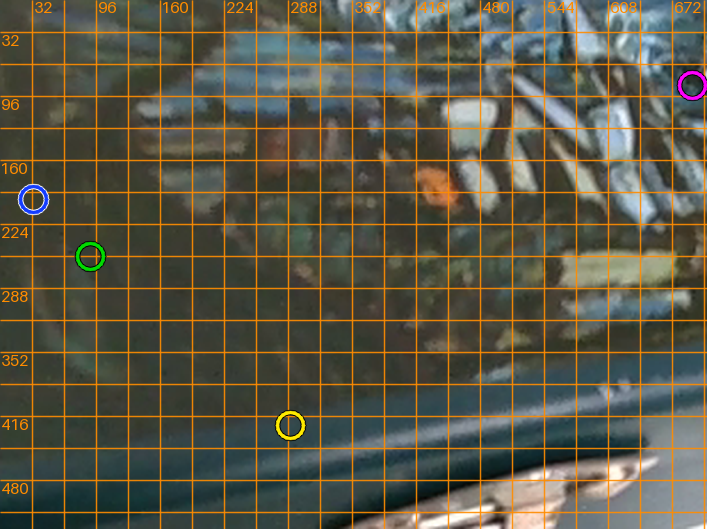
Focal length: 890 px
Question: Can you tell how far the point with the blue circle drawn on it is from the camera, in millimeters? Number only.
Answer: 52

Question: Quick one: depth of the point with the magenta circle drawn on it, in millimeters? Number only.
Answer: 65

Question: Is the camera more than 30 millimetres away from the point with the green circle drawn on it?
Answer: yep

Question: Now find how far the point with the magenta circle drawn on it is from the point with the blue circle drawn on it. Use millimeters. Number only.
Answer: 45

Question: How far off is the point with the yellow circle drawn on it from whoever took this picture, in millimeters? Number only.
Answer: 48

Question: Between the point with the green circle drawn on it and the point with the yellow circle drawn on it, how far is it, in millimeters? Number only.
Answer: 14

